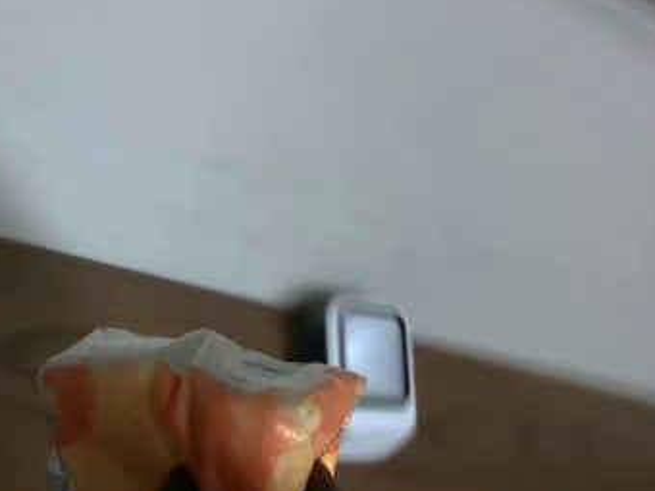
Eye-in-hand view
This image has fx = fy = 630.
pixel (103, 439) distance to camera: 9.8 cm
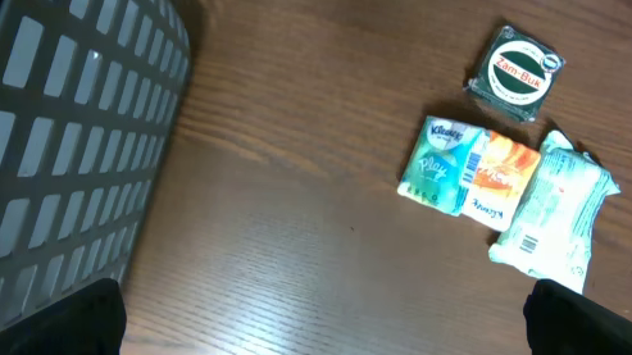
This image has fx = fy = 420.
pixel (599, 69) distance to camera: 37.4 cm
